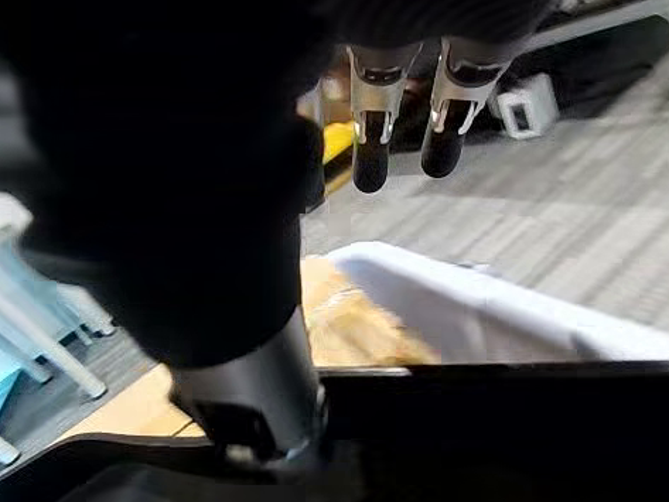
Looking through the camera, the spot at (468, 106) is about 5.9 in away.
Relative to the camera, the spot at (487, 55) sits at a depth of 4.4 in.
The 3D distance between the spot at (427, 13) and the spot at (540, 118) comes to 58.9 in.
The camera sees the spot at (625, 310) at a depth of 27.3 in.
